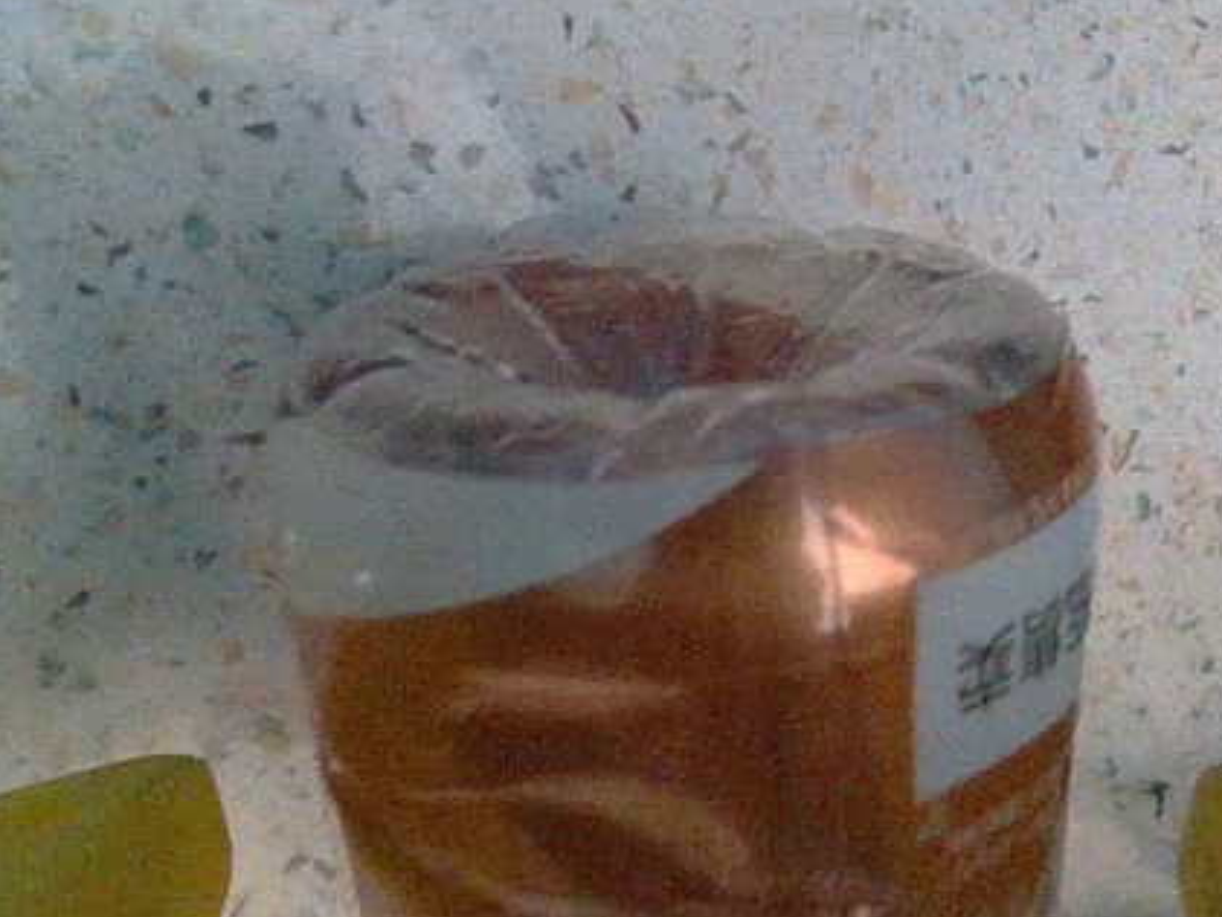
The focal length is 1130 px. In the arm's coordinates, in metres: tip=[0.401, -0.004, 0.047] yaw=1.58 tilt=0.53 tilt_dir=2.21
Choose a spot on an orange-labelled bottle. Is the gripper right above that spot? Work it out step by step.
Orange-labelled bottle: pixel (686, 700)
Where the gripper would land: (700, 819)
Gap right in the image ≈ -0.011 m
Gap up in the image ≈ 0.021 m
Image right, in the arm's axes = (cos(yaw), sin(yaw)) = (cos(1.58), sin(1.58)) = (-0.009, 1.000)
Image up, in the arm's axes = (-sin(yaw), cos(yaw)) = (-1.000, -0.009)
Move = gap right × image right + gap up × image up = -0.011 × (-0.009, 1.000) + 0.021 × (-1.000, -0.009) = (-0.021, -0.011) m
Target = tip + move = (0.401, -0.004) + (-0.021, -0.011) = (0.380, -0.015) m
Distance to move = √((-0.021)² + (-0.011)²) = 0.024 m
Lined up (within 0.02 m)? 0.024 ≥ 0.02, so no
